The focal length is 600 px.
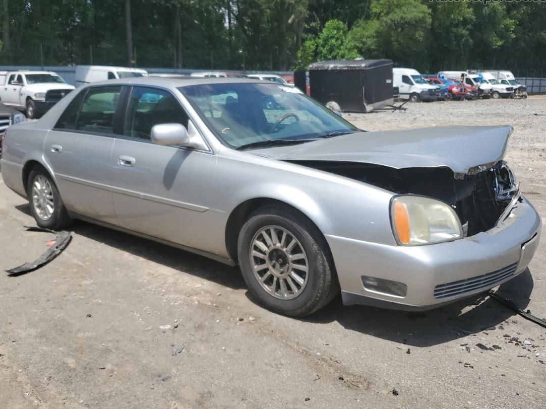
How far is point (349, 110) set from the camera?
1062 inches

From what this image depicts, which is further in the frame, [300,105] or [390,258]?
[300,105]

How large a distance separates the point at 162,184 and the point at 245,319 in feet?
4.31

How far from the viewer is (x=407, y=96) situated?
40390 mm

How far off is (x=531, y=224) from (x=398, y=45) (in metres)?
53.3

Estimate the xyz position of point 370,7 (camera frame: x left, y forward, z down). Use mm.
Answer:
(-9140, 56354, -18444)

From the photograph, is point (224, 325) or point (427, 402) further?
point (224, 325)

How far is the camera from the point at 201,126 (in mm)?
4562

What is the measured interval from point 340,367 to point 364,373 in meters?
0.14

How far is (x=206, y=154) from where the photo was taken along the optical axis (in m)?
4.45

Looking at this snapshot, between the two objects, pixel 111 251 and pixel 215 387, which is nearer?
pixel 215 387

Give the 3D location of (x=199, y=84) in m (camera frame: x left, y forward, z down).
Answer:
(0.61, 4.99, -1.00)

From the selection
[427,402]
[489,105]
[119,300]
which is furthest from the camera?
[489,105]

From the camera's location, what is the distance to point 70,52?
139ft

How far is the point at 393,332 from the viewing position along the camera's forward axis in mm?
3888

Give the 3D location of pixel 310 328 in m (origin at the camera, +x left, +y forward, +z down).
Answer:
(-0.25, 3.93, 0.80)

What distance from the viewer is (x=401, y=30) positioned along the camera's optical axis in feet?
175

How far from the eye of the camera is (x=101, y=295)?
4554 mm

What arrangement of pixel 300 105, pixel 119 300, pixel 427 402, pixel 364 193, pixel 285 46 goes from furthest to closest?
pixel 285 46 → pixel 300 105 → pixel 119 300 → pixel 364 193 → pixel 427 402

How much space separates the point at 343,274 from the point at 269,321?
669mm

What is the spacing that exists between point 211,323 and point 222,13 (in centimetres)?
4739

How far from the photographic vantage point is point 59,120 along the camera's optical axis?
235 inches

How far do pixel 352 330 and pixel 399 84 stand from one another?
3880 centimetres
